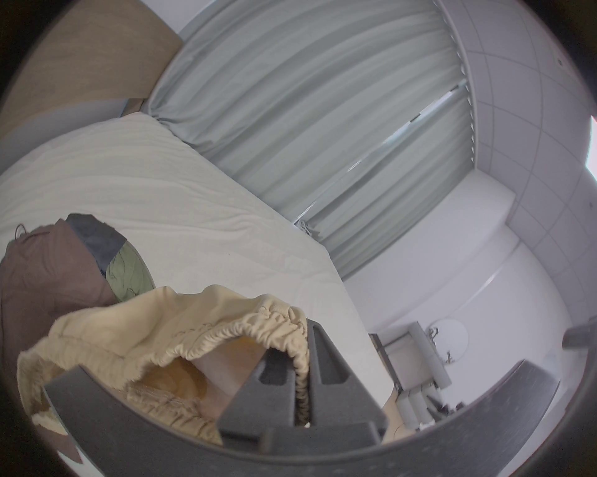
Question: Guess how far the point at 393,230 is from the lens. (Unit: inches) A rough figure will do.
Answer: 73 in.

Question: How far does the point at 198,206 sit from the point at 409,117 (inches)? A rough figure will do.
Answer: 66 in.

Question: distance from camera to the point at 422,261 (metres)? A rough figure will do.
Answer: 1.76 m.

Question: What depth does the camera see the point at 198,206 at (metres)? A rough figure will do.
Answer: 0.57 m.

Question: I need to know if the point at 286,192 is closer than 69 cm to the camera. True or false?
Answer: False.

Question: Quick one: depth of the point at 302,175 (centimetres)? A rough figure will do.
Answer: 119 cm.

